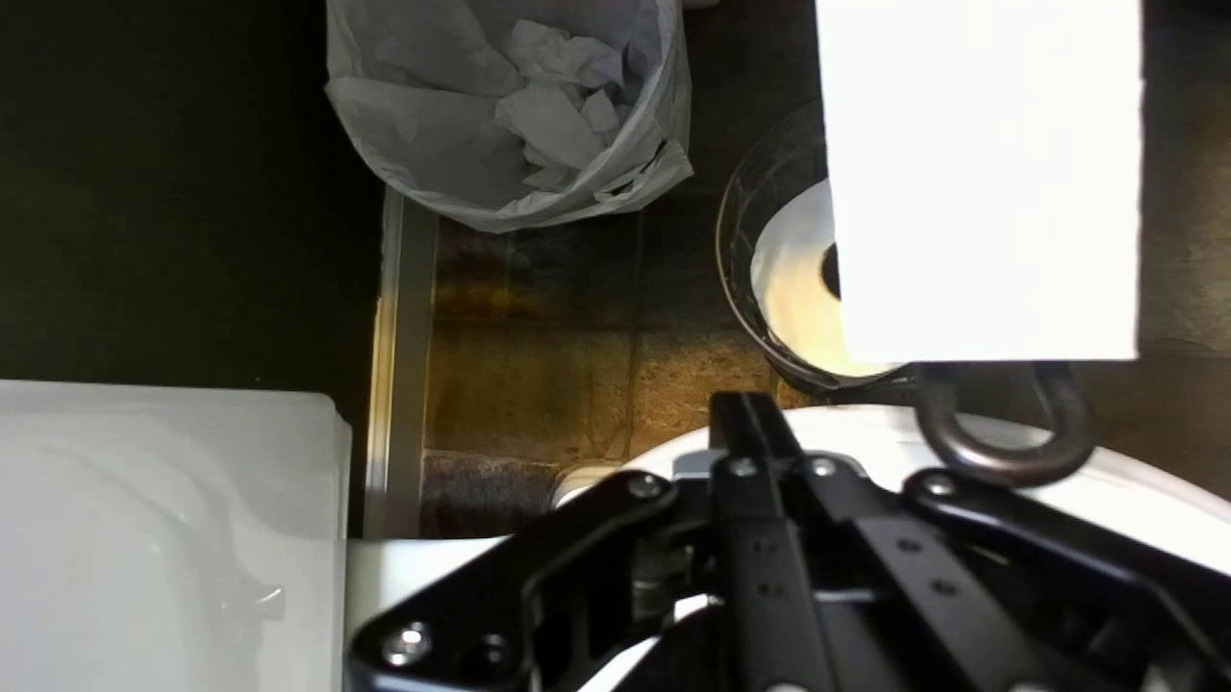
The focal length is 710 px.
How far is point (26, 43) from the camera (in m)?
0.416
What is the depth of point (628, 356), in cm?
76.3
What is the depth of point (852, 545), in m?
0.102
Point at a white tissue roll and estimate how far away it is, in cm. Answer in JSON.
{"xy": [981, 183], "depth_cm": 13.3}
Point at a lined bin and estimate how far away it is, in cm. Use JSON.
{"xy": [432, 135], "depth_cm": 61.6}
